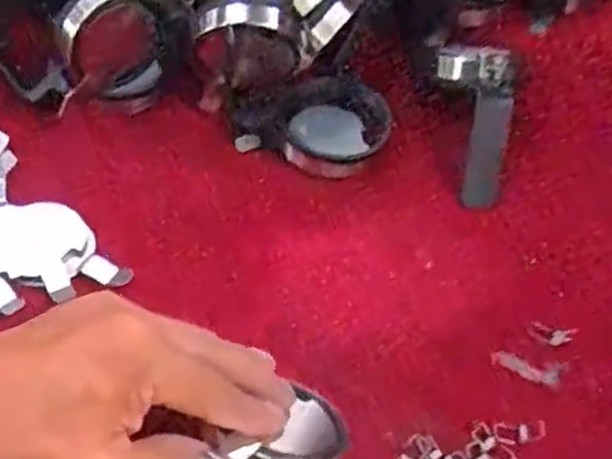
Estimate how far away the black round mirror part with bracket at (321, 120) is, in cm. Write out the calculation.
Edges: (231, 124), (392, 124)
True size ≈ 10.1 cm
Apparent size = 392 − 231 = 161 px
Focal length ≈ 800 px
Depth = focal length × true size ÷ apparent size = 800 × 10.1 ÷ 161 = 50.2 cm
